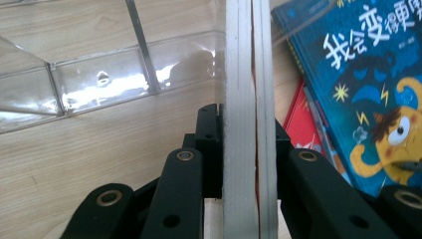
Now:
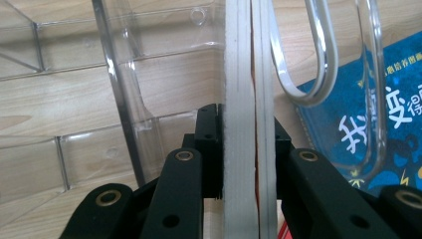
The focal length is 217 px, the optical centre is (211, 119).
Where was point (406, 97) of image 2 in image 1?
[383, 15]
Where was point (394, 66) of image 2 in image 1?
out of view
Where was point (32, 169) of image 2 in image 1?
[25, 100]
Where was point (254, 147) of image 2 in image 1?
moved
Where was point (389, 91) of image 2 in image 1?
[367, 9]
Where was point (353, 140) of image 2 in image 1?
[338, 57]
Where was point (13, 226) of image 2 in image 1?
[13, 156]
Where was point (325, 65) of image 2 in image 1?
out of view
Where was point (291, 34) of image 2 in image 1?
out of view
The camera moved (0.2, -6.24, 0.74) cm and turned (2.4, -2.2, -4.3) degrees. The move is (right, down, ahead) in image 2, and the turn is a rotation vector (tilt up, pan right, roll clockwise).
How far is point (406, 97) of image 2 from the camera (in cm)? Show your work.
In image 1: (383, 15)
Lens distortion: small
With the camera's turn undone = (383, 15) rotated by (-2.4, 2.2, 4.3) degrees = (401, 36)
Disparity in y = 36 − 97 = -61 px
Pixels from centre = 36 − 119 = -83 px
Depth = (focal length × move down − pixels from centre × move ahead) / disparity = (217 × (-6.24) − (-83) × 0.74) / (-61) = (-1354.08 − (-61.42)) / (-61) = -1292.66 / (-61) = 21.2 cm
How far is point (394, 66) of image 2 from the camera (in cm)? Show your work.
In image 1: out of view, so can't triangulate
Estimated depth ≈ 21.1 cm
